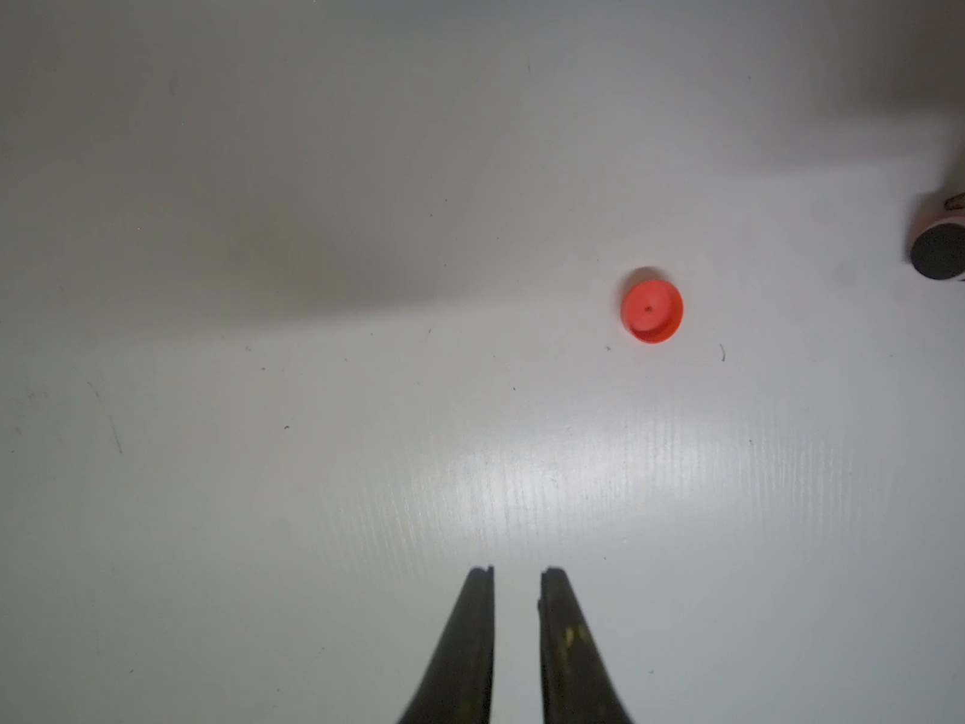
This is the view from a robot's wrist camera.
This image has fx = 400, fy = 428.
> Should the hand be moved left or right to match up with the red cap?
right
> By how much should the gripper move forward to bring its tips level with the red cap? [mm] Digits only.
111
